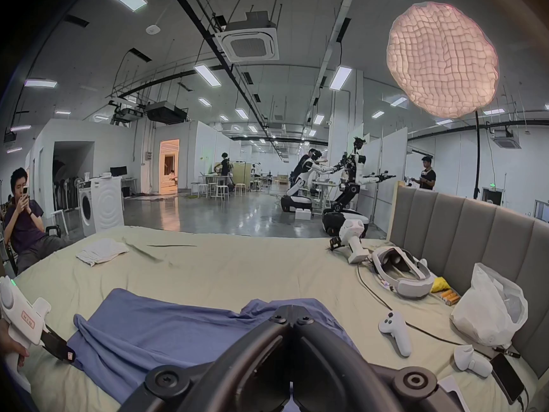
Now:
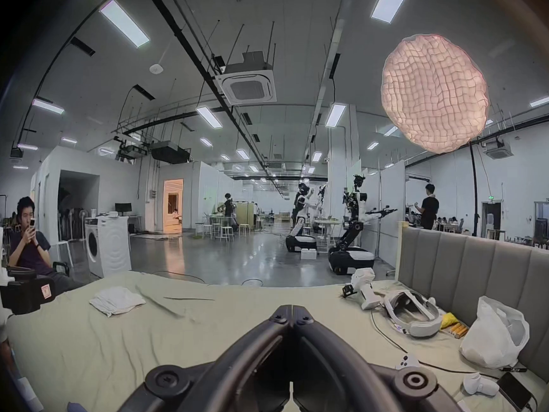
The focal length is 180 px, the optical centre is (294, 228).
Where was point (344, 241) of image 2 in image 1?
[339, 203]
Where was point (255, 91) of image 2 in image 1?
[257, 49]
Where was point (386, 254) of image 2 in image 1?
[380, 220]
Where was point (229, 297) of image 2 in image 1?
[213, 243]
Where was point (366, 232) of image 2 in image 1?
[363, 198]
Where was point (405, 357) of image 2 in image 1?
[390, 315]
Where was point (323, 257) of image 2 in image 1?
[317, 218]
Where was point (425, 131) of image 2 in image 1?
[430, 94]
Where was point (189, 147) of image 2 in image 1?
[186, 106]
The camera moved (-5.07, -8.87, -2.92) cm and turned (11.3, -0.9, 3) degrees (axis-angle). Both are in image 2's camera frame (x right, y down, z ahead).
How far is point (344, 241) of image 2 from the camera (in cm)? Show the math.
Same point in image 1: (339, 203)
Lens distortion: small
Corrected for the turn = (339, 203) rotated by (-11.3, 0.9, -3) degrees = (341, 236)
Parallax in y = 236 - 241 = -5 px, too small to triangulate
Depth by eye: about 271.1 cm
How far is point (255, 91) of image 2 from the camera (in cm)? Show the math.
Same point in image 1: (257, 49)
Lens distortion: too large to triangulate
Depth by eye: about 271.9 cm
